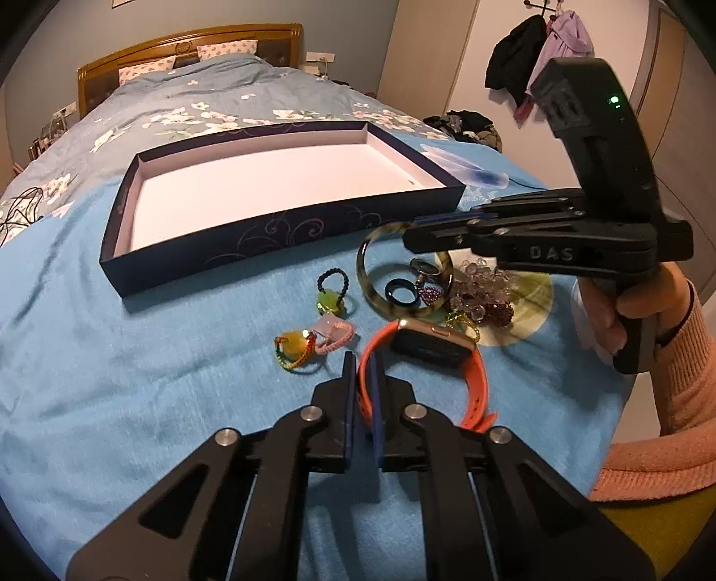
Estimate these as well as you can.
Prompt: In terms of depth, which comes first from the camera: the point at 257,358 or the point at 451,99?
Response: The point at 257,358 sits closer.

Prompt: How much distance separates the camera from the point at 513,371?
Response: I'd estimate 14.9 cm.

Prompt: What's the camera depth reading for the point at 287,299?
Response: 15.6 cm, roughly.

